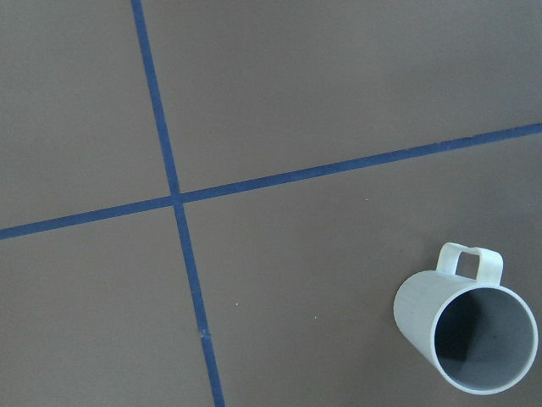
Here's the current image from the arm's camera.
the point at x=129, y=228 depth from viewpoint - 38.9 centimetres
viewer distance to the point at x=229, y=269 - 38.9 centimetres
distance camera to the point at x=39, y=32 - 39.3 centimetres
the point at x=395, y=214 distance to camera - 39.2 centimetres
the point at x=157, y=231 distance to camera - 38.9 centimetres
